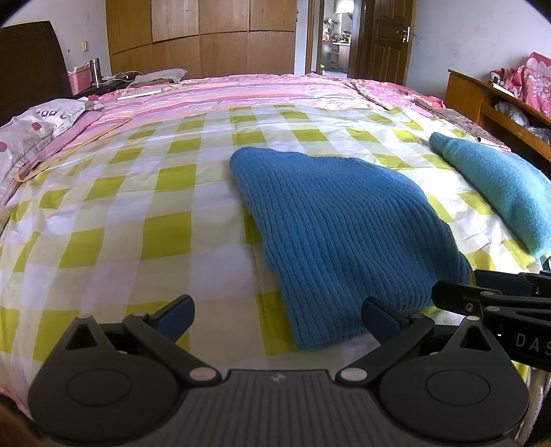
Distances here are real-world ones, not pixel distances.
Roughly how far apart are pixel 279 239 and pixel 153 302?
120 mm

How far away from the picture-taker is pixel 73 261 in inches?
8.47

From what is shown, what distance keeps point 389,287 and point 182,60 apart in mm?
2393

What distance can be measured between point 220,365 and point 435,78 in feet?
8.662

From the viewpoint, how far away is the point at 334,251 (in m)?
0.176

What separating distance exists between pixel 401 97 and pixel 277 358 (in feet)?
3.716

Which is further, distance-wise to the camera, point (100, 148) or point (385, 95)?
point (385, 95)

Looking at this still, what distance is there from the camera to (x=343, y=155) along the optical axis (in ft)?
1.252

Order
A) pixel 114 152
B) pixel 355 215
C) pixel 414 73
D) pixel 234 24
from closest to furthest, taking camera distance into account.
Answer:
pixel 355 215, pixel 114 152, pixel 234 24, pixel 414 73

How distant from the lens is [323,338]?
0.162m

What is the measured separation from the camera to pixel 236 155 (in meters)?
0.298

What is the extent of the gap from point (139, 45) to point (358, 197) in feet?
7.988

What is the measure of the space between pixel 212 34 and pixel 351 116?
1.915 meters

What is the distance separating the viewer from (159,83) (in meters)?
1.097

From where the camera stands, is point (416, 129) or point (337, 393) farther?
point (416, 129)

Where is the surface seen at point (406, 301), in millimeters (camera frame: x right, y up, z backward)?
(90, -44, -159)

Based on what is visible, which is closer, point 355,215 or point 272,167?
point 355,215

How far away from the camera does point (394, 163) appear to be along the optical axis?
0.373 m

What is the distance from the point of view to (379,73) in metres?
2.331

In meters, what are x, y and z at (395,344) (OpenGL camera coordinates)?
(0.037, -0.033, -0.070)

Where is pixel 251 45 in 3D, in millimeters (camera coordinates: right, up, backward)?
(-225, 1679, -1763)

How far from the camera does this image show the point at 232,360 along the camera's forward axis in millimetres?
165

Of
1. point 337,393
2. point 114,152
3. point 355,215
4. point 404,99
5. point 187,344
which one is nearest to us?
point 337,393
